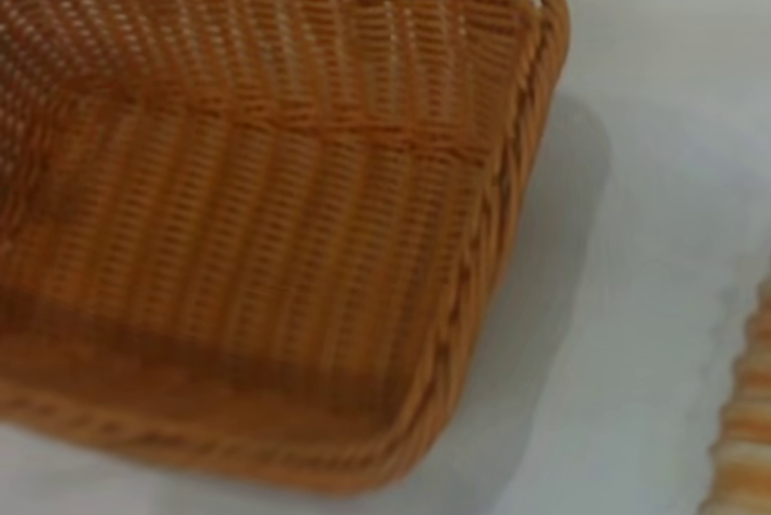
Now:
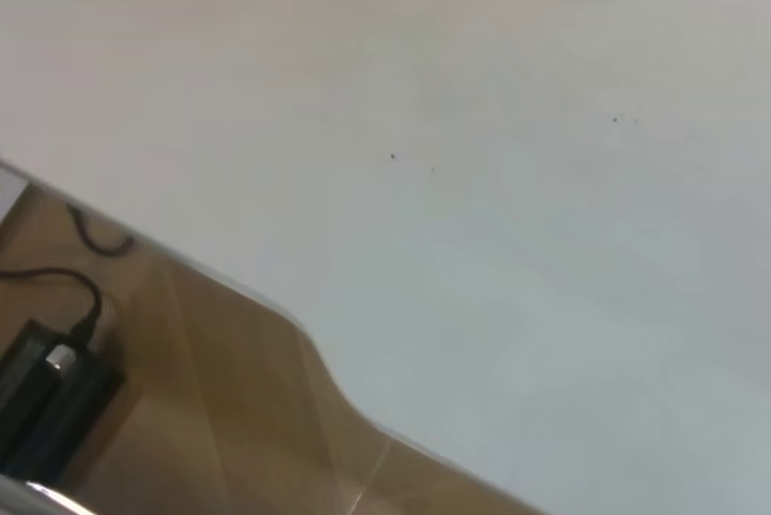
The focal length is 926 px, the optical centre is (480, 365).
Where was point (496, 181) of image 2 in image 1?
out of view
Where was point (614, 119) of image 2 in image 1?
out of view
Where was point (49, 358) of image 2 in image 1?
out of view
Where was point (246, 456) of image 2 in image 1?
out of view
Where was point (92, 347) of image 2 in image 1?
out of view
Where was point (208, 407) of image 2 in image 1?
out of view
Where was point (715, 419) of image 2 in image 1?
out of view
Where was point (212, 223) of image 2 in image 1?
out of view
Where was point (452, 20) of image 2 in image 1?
out of view
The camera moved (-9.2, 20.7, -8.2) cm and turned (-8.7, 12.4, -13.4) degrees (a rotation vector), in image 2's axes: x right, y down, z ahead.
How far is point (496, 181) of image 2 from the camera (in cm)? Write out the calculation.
Match in image 1: out of view, so can't triangulate
Depth by eye ~ 41.8 cm
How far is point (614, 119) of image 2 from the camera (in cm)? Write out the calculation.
Match in image 1: out of view, so can't triangulate
Depth by eye ~ 42.6 cm
